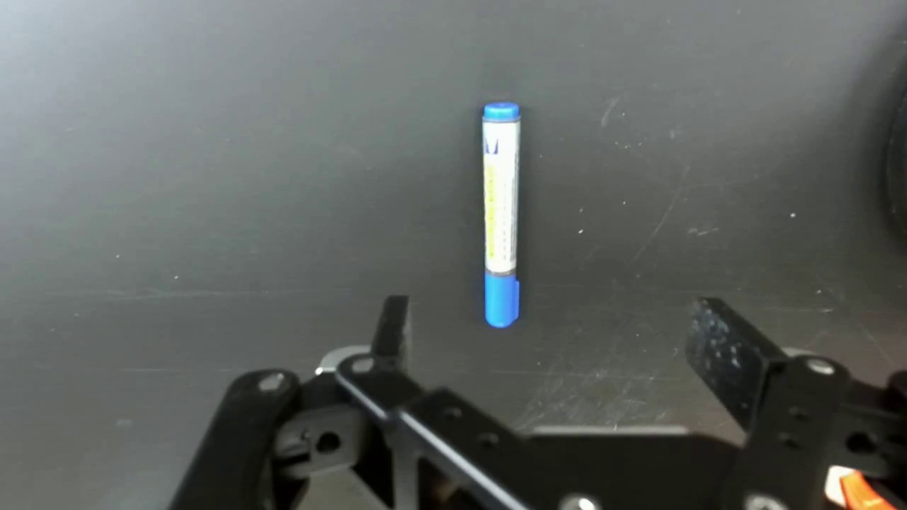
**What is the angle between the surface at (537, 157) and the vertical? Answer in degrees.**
90

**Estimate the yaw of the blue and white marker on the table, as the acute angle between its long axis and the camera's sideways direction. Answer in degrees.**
87

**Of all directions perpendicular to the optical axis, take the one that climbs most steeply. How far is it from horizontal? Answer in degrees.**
26

